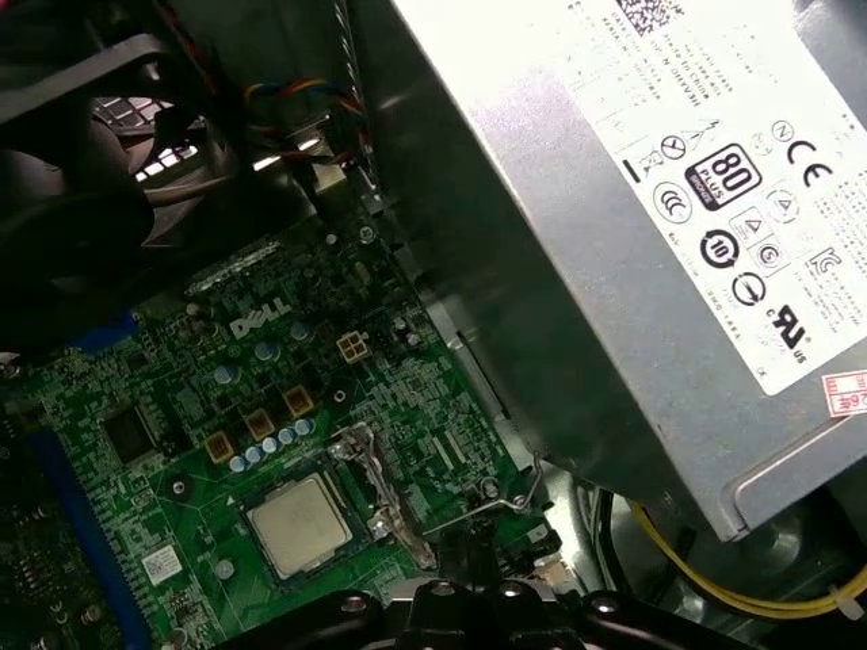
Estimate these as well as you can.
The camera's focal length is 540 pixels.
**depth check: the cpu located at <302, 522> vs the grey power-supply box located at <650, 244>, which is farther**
the cpu

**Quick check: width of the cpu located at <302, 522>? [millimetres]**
34mm

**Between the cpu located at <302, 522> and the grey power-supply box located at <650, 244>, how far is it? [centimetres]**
17.6cm

